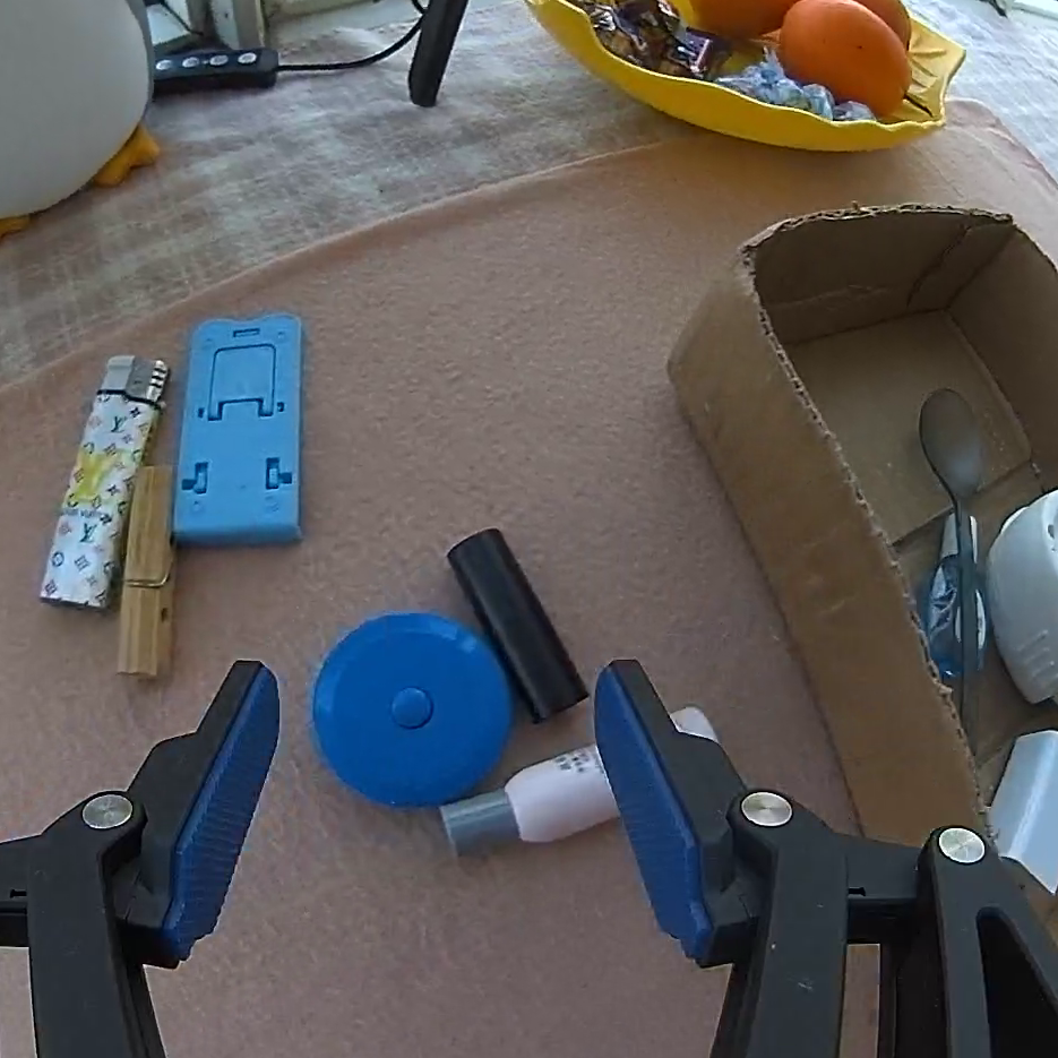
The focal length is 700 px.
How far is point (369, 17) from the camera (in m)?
0.304
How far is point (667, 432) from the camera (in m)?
0.213
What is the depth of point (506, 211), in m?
0.248
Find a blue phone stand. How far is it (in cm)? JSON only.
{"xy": [241, 432], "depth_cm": 20.0}
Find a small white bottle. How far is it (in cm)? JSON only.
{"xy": [564, 794], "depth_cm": 15.4}
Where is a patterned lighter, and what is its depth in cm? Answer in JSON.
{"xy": [101, 484], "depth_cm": 18.8}
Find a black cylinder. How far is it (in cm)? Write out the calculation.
Location: (517, 626)
Endpoints: (468, 536), (563, 711)
Size in pixels = sqrt((563 - 468)^2 + (711 - 536)^2) = 199 px
Physical size ≈ 5.1 cm
Depth = focal length * physical size / size in pixels = 700 * 5.1 / 199 = 17.9 cm
